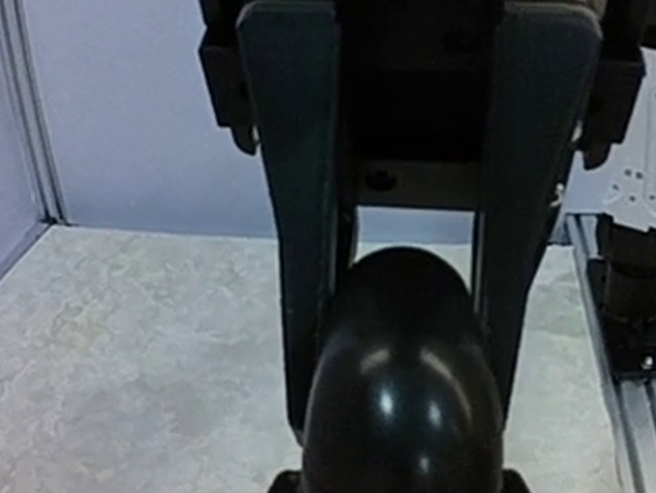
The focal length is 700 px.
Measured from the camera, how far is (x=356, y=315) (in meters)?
0.102

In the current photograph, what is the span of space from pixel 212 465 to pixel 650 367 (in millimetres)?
406

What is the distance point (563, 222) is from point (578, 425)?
0.366 metres

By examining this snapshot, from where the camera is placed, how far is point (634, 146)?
0.547 metres

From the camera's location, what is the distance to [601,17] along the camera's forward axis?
0.457 feet

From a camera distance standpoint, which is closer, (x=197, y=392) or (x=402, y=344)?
(x=402, y=344)

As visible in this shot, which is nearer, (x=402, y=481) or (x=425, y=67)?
(x=402, y=481)

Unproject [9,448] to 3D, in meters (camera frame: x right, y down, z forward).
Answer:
(-0.294, 0.193, 0.596)

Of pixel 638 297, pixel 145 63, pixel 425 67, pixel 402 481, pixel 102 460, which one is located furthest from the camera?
pixel 145 63

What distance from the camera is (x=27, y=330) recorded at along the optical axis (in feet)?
2.459

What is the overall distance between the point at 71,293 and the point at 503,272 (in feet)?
2.530

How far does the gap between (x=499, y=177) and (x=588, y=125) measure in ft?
0.191

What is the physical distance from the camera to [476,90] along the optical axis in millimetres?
151

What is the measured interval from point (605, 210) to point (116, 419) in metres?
0.487

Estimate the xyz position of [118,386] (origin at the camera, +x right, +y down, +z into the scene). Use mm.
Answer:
(-206, 141, 672)

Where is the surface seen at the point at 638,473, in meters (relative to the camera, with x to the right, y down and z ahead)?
(0.247, 0.194, 0.522)

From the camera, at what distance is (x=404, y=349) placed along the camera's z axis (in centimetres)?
9.3

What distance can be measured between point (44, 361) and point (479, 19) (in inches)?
26.87

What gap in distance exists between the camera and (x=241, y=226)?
969 mm

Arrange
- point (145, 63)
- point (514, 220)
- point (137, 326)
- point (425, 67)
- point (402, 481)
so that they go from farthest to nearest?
point (145, 63), point (137, 326), point (425, 67), point (514, 220), point (402, 481)

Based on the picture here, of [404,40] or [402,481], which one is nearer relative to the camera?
[402,481]

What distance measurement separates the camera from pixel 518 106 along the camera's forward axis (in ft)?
0.393

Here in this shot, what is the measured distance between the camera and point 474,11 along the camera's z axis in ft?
0.419
